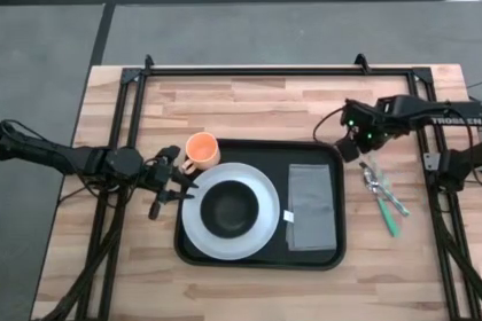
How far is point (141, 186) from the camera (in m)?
0.891
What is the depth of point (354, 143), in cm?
92.4
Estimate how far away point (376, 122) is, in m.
0.805
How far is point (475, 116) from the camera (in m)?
0.690
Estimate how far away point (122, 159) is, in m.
0.807
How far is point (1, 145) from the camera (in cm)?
79.8
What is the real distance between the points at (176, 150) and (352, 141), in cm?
45.0
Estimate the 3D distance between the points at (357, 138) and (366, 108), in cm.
13.9
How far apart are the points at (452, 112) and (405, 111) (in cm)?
8.8
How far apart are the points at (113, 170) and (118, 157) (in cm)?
5.6
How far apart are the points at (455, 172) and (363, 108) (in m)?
0.292
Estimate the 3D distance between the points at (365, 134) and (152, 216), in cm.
55.2
